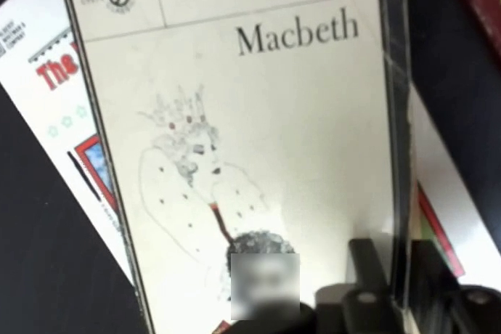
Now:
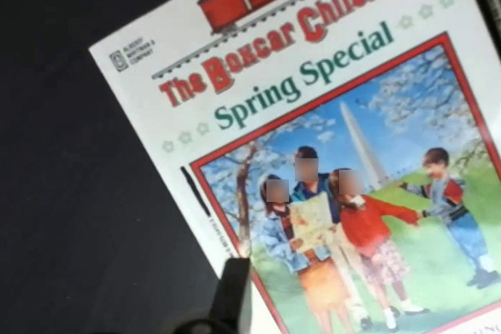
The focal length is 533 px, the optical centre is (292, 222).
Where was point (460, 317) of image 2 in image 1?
hidden
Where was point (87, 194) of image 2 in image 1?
out of view
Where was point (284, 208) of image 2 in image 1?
hidden
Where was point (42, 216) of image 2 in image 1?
out of view
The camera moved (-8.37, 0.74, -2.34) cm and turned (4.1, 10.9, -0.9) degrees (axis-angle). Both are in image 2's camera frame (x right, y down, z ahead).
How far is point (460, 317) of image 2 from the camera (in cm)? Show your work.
Same point in image 1: hidden, so can't triangulate
Depth ≈ 23.1 cm
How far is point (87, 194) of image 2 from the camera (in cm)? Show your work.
Same point in image 1: out of view, so can't triangulate
Depth ≈ 22.4 cm
